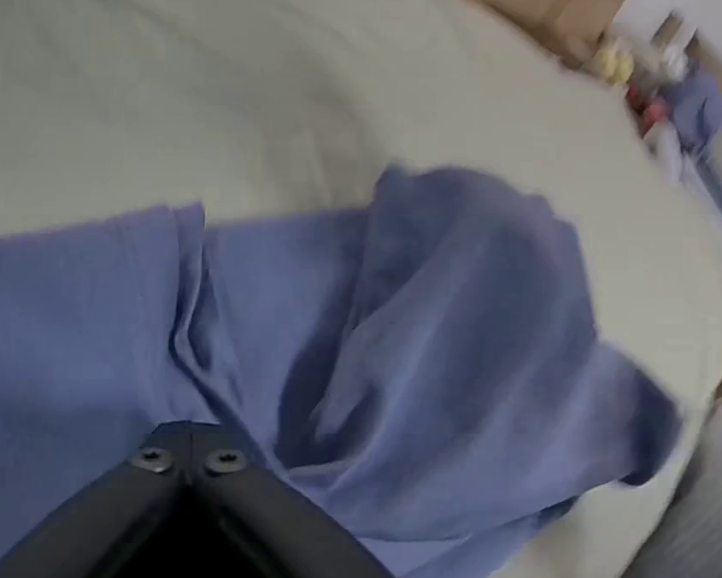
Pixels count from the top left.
Of pixel (254, 392) and pixel (254, 489), the camera is farther from pixel (254, 392).
Weighing pixel (319, 347) against pixel (465, 17) for camera distance, the nearer is pixel (319, 347).
The real-world distance between pixel (254, 392) and pixel (319, 347) is approximately 0.03 meters.
The camera is separated from pixel (596, 126) by 0.59 meters.
Comparing how far pixel (68, 374) and pixel (247, 520) are from the camera, the nearer is pixel (247, 520).
